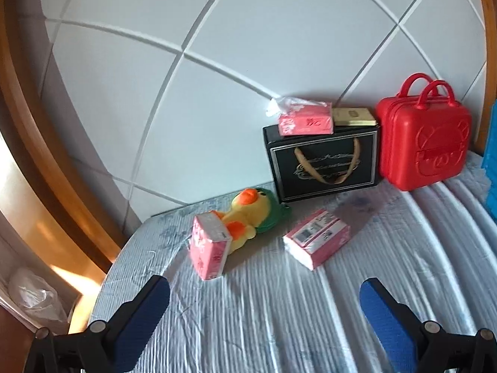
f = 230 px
Estimate the pink tissue pack located at x=319, y=234's real width, not how big it looks in the image. A rough figure will do.
5 in
What's the depth of the pink tissue pack located at x=319, y=234 in this frame? A rough figure will do.
17 in
How far would I have to move to get from the black box located at x=330, y=153 to the yellow duck plush located at x=255, y=211 in a straight line? A rough figure will do.
9 in
Compute the depth of the yellow duck plush located at x=255, y=211 in camera coordinates. A rough figure will do.
19 in
